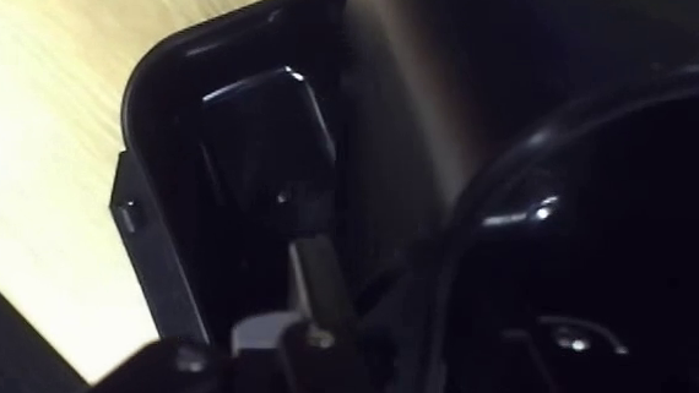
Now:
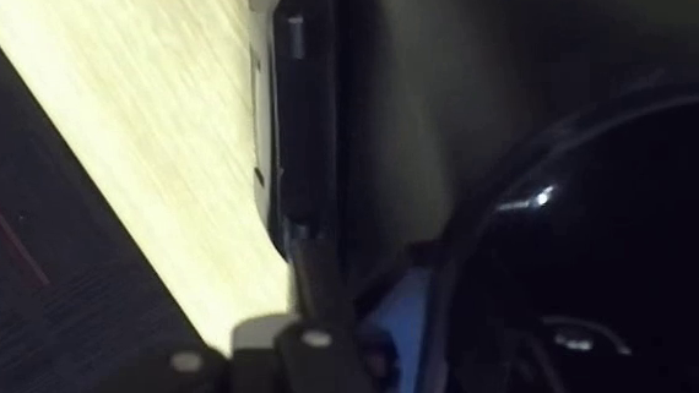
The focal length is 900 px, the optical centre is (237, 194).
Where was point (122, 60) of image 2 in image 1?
[115, 307]
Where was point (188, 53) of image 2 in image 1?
hidden
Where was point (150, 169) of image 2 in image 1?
hidden
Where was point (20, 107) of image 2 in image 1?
hidden
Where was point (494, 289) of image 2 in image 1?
on the gripper
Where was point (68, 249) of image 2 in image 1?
out of view
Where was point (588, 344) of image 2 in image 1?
on the gripper
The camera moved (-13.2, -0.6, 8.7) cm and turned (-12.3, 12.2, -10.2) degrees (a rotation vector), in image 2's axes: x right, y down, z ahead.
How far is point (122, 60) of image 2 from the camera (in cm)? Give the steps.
In image 1: (115, 307)
Lens distortion: small
Corrected for the turn = (115, 307) rotated by (12.3, -12.2, 10.2) degrees = (-90, 72)
Shift in x = -90 − 122 = -212 px
Pixels from centre = -90 − 237 = -327 px
Depth = (focal length × move right − pixels from centre × move ahead) / shift = (900 × (-13.2) − (-327) × 8.7) / (-212) = (-11880 − (-2844.9)) / (-212) = -9035.1 / (-212) = 42.6 cm
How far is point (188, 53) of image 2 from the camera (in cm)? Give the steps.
In image 1: hidden, so can't triangulate
Depth by eye ≈ 43.0 cm
